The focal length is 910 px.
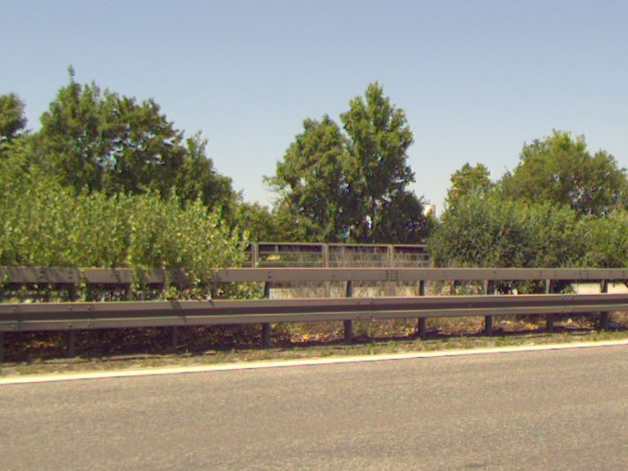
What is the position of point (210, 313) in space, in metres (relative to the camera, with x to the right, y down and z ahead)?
(-1.44, 1.07, 13.03)

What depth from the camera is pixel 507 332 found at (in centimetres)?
1391

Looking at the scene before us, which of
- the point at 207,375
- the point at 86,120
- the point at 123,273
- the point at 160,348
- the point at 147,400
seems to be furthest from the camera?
the point at 86,120

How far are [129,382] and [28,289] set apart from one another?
3411 mm

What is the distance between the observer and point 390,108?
39646 millimetres

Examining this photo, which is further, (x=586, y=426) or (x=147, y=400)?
(x=147, y=400)

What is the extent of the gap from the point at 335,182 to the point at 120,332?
2760 cm

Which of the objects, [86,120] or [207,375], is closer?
[207,375]

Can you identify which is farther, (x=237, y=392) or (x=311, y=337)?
(x=311, y=337)

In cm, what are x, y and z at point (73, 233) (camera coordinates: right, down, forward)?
(-293, -3, 1154)

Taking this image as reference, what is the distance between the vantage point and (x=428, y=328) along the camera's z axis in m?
13.9

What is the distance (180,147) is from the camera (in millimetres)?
36301

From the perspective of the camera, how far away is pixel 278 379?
9308 mm

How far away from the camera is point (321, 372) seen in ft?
32.2

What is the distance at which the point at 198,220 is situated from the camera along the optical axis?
12678 mm

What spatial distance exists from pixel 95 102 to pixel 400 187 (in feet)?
47.8

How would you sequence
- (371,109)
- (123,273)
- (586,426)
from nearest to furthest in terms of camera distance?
(586,426), (123,273), (371,109)

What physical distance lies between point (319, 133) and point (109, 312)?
28247 mm

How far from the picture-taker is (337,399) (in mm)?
8288

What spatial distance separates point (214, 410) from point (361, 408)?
1.24 meters

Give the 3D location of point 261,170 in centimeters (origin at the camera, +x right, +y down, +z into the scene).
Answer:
(-222, -271, 3969)

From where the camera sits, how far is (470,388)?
8.82m

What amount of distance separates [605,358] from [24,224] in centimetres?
726
